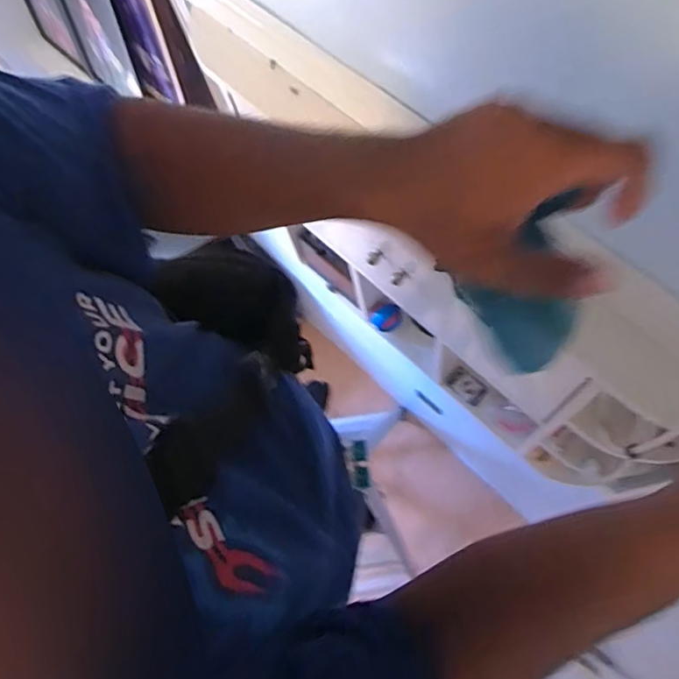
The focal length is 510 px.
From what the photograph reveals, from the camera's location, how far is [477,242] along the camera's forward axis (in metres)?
0.27

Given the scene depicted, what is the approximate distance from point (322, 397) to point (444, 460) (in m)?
0.76

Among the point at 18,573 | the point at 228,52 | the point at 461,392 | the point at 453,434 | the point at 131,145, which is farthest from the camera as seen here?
the point at 453,434

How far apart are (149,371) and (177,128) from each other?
0.16 meters

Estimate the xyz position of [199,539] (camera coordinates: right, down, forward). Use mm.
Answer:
(-75, 112, 316)

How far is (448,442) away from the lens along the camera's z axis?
7.107ft

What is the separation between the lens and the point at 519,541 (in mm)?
354

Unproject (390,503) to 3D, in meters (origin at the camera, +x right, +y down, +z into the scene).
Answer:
(0.234, 0.680, 2.188)

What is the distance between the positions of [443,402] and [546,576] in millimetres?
1689

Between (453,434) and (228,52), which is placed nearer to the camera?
(228,52)

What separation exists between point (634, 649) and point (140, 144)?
119.5 centimetres

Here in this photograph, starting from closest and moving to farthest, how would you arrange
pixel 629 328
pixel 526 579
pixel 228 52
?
pixel 526 579 → pixel 629 328 → pixel 228 52

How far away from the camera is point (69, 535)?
52.8cm

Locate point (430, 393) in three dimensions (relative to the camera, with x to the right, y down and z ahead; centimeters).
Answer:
(37.7, 21.2, 202.0)

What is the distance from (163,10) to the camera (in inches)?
40.18

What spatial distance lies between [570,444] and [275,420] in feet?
2.22

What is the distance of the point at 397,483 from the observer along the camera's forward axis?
226.6 centimetres

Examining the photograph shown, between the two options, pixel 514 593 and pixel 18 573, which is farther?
pixel 18 573

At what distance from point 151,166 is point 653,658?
1.13 metres

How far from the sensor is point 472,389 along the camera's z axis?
1219mm

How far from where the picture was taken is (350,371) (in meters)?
2.41

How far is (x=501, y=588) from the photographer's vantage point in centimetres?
34.1
